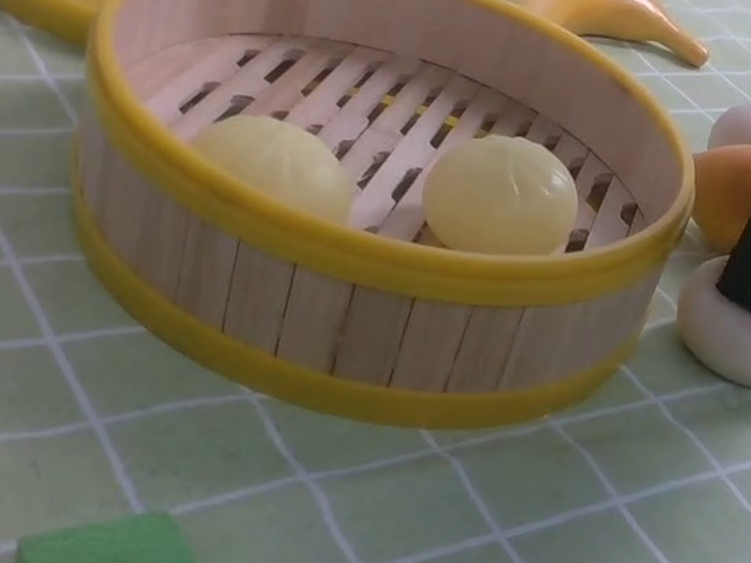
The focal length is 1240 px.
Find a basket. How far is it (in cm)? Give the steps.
Location: (401, 332)
Opposite edges: (87, 97), (655, 286)
Size in the image = √((655 - 87)² + (286 - 97)²) = 599 px
Real size ≈ 19.6 cm
Distance = focal length · real size / size in the image = 1240 · 19.6 / 599 = 40.6 cm
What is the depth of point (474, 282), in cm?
37.4
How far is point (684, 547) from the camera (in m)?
0.399
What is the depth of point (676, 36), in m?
0.716
